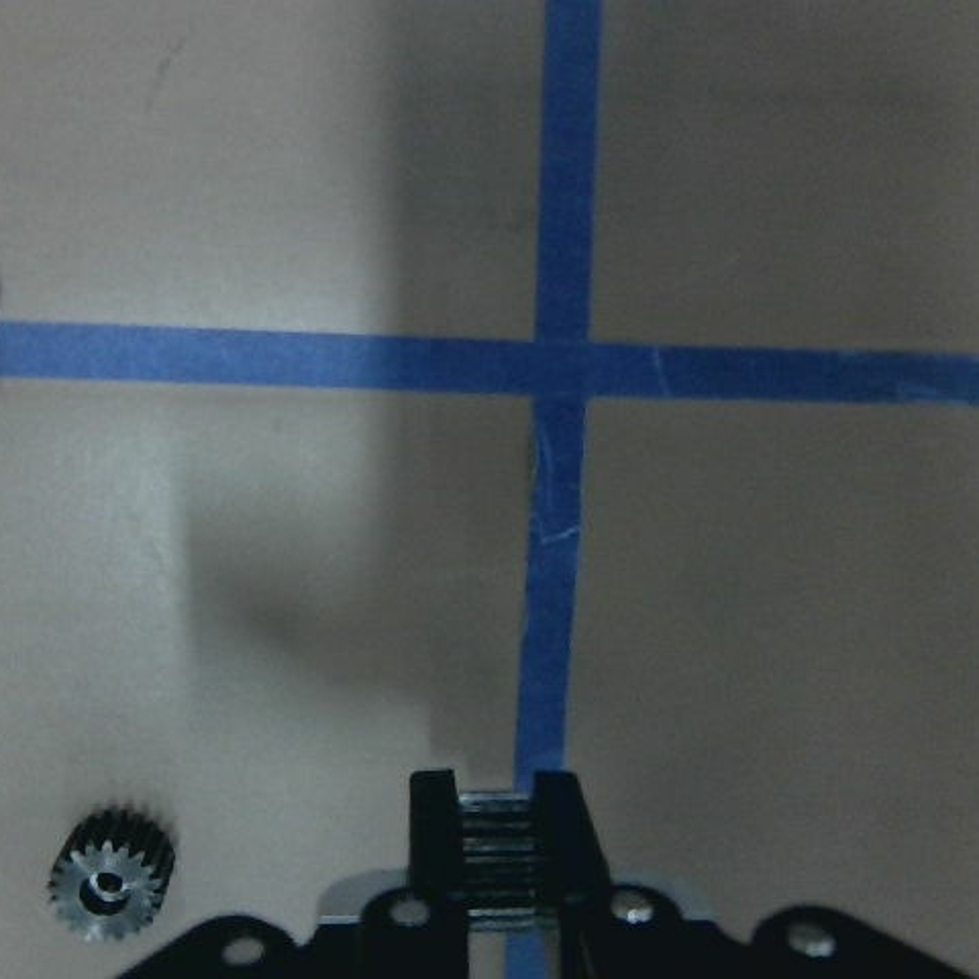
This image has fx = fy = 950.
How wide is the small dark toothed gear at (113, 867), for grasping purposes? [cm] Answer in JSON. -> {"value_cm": 2.1}
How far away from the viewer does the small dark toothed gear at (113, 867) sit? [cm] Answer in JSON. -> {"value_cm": 17.9}
